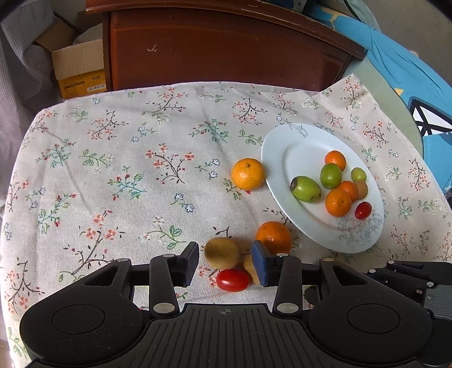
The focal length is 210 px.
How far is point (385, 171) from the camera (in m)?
0.315
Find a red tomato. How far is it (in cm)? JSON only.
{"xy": [232, 280], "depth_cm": 15.6}
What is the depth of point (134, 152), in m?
0.218
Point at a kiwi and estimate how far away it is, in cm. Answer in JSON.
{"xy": [222, 253], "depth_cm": 16.3}
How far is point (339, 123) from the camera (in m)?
0.367
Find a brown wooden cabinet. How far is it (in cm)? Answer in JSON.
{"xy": [226, 47], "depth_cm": 26.6}
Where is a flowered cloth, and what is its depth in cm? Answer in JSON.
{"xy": [118, 169], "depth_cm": 20.2}
